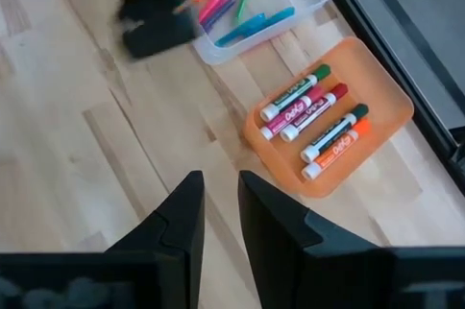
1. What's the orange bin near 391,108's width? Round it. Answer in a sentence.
The orange bin near 391,108 is approximately 19 centimetres in width.
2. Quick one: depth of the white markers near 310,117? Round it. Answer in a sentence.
The estimated depth of the white markers near 310,117 from the camera is 41 centimetres.
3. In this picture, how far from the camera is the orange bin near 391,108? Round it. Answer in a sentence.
From the lens, the orange bin near 391,108 is about 40 centimetres away.
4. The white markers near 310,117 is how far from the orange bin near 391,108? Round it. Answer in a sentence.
The real-world distance between the orange bin near 391,108 and the white markers near 310,117 is approximately 11 centimetres.
